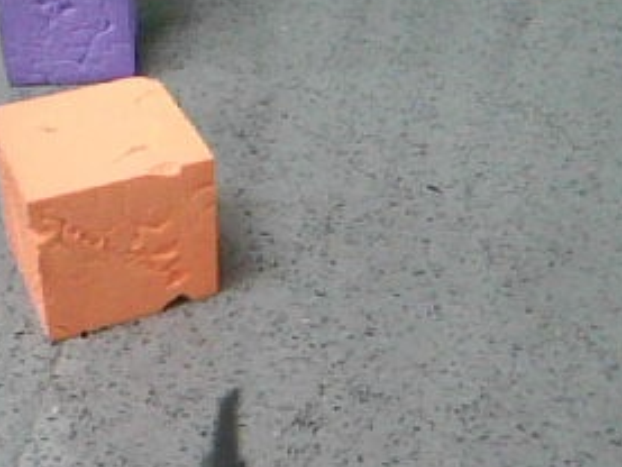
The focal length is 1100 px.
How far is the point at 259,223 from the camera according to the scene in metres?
0.421

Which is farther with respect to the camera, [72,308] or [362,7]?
[362,7]

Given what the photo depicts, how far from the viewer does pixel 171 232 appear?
36.1 centimetres

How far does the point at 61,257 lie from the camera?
0.346 m

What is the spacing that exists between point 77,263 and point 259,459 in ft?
0.281

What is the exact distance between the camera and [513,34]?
0.542 metres

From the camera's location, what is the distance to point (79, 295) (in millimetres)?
359

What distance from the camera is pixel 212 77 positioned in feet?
1.661

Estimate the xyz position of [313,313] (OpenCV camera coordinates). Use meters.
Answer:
(0.001, 0.027, 0.382)

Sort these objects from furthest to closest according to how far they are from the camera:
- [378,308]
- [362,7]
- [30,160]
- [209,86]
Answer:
1. [362,7]
2. [209,86]
3. [378,308]
4. [30,160]

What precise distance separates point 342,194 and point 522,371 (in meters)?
0.110

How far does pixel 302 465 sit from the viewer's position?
32.9 cm

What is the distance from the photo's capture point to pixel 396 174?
1.475ft

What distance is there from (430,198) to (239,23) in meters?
0.165

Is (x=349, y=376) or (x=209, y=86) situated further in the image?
(x=209, y=86)

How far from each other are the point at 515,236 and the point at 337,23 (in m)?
0.177

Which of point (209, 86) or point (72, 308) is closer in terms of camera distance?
point (72, 308)

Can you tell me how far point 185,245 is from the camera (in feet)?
1.204

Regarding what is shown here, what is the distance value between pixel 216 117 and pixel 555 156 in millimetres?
141

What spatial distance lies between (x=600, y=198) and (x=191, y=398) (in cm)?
18.4

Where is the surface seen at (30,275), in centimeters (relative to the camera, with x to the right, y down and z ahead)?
(-9.5, 1.4, 36.7)

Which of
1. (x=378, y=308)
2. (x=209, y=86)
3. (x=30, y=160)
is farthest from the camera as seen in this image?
(x=209, y=86)

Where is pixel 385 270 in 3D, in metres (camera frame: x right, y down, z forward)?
(0.026, 0.013, 0.401)
